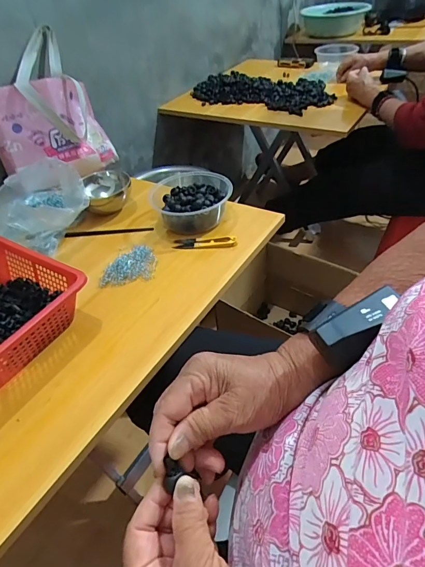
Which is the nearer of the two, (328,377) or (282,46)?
(328,377)

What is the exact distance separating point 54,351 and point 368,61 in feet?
3.874

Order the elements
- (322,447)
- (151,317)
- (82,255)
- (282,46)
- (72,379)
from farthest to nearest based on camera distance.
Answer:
(282,46) → (82,255) → (151,317) → (72,379) → (322,447)

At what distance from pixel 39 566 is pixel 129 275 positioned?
0.611m

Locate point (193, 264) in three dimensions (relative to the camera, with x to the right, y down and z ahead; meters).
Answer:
(-0.031, -0.030, 0.585)

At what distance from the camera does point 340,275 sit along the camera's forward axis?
939 mm

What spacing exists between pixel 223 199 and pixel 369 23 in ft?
5.208

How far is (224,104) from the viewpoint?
1.073 metres

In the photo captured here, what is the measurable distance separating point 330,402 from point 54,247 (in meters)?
0.556

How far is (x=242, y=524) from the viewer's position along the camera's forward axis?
269 mm

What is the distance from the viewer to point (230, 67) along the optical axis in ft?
4.468

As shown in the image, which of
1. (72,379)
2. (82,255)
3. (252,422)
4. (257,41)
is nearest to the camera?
(252,422)

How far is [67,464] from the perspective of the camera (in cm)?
38.0

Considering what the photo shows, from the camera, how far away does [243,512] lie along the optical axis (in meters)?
0.273

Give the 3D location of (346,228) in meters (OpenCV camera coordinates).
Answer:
(0.511, -0.211, 1.416)

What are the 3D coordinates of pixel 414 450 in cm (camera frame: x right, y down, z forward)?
(9.1, 7.5, 16.7)

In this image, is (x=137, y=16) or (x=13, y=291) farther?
(x=137, y=16)

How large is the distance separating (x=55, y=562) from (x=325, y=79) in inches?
57.45

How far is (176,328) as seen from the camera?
0.487 metres

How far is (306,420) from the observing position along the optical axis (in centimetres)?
27.1

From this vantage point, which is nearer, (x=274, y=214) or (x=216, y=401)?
(x=216, y=401)

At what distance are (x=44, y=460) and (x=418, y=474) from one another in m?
0.357

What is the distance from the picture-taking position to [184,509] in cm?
25.3
